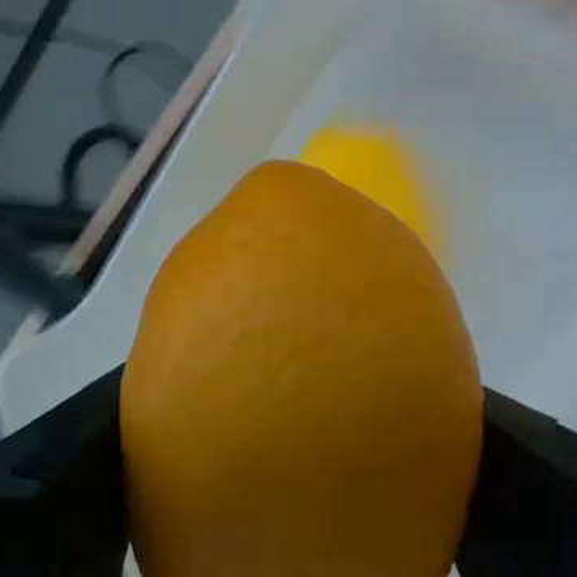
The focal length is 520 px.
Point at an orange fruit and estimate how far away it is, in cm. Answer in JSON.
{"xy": [300, 369], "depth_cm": 6.7}
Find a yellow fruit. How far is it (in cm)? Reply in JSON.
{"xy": [364, 169], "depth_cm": 18.6}
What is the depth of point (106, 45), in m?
1.275
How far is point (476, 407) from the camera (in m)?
0.074
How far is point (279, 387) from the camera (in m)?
0.066
